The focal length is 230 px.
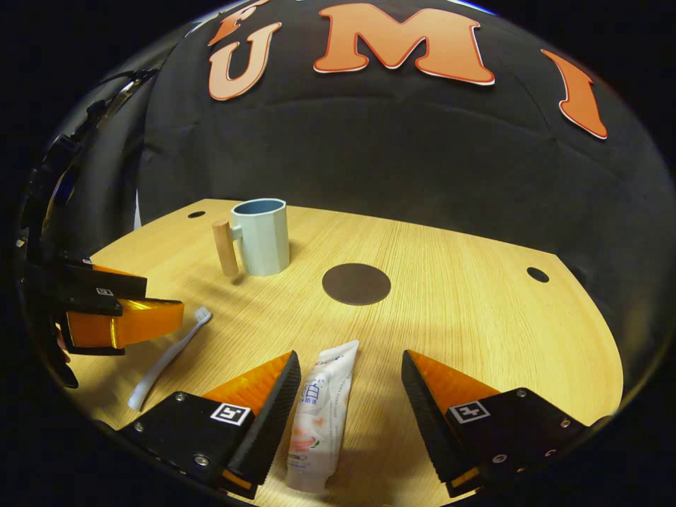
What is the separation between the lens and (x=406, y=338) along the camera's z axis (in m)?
0.208

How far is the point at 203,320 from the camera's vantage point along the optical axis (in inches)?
8.58

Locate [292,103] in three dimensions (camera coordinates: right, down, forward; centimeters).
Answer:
(-10.7, -38.3, 39.5)

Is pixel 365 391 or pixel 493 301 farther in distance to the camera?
pixel 493 301

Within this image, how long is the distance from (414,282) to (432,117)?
33.8cm

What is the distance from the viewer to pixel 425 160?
37.8 cm

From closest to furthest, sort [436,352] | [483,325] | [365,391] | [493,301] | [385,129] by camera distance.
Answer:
[365,391], [436,352], [483,325], [493,301], [385,129]

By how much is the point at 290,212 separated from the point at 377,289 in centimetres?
34.9

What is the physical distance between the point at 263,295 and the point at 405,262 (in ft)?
0.699

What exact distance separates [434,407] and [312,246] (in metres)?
0.334

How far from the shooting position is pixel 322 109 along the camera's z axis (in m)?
0.384

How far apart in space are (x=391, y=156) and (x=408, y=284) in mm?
289

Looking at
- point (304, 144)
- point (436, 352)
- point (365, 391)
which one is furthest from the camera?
point (304, 144)

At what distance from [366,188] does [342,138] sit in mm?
135

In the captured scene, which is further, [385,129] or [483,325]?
[385,129]

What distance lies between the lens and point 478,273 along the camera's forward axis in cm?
30.6

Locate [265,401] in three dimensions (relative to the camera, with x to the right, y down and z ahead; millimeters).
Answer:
(-35, 78, 81)

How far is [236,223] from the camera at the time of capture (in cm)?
26.3

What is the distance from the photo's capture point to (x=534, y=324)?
197mm

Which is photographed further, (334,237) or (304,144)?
(304,144)

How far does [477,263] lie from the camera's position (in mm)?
331

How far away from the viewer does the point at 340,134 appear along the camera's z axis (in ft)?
1.344

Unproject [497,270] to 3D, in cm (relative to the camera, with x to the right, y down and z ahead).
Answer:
(26.8, 3.1, 31.1)
